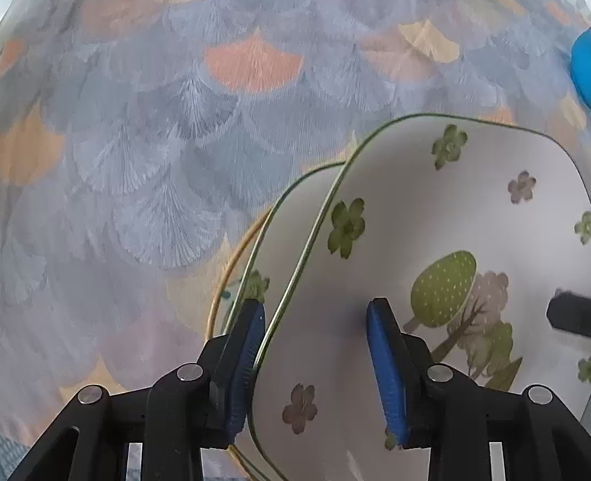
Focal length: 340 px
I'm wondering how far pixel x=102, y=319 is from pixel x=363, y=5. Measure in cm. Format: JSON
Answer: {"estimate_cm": 24.1}
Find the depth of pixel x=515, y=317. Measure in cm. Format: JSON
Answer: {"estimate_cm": 14.1}
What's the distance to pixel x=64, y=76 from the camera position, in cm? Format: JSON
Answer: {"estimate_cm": 14.4}
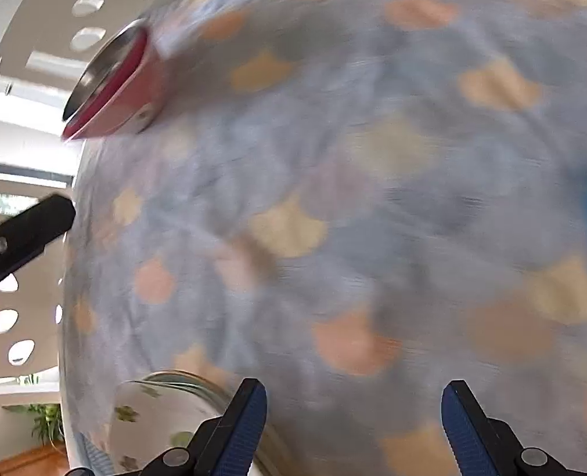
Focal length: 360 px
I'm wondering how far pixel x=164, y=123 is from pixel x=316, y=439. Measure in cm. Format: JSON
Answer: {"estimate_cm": 31.6}
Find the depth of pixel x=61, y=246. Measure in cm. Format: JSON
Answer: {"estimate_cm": 46.5}
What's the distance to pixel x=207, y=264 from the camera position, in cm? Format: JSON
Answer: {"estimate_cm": 28.3}
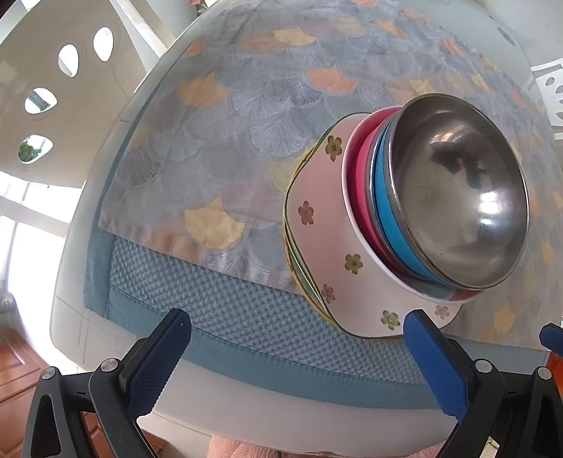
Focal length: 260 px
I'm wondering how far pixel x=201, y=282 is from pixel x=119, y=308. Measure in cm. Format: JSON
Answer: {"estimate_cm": 7.9}
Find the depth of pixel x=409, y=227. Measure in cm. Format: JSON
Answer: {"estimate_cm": 9.1}
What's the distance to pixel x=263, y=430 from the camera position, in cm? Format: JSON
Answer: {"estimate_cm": 16.0}
